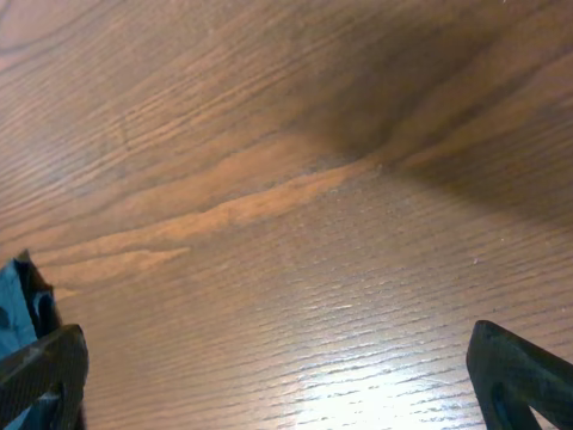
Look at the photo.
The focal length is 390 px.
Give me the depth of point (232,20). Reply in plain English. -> From the lens, point (232,20) is about 0.248 metres away.
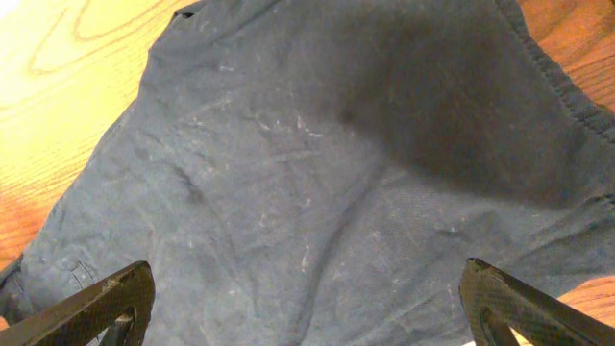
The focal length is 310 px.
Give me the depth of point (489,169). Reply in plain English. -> From the lens, point (489,169) is about 0.185 metres away.
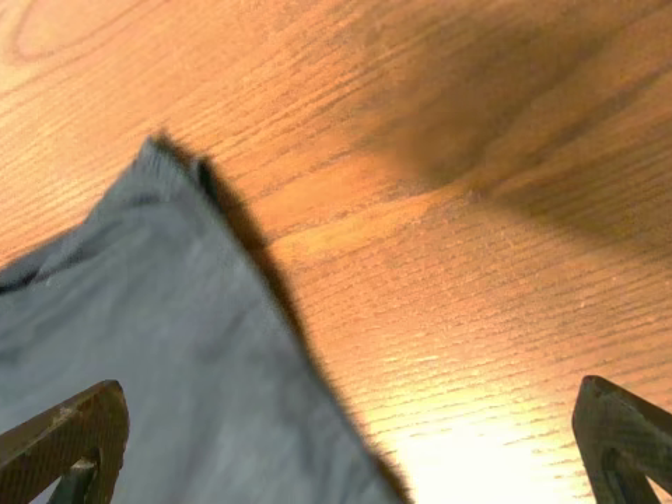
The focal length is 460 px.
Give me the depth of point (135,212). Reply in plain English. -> From the lens, point (135,212) is about 0.290 metres away.
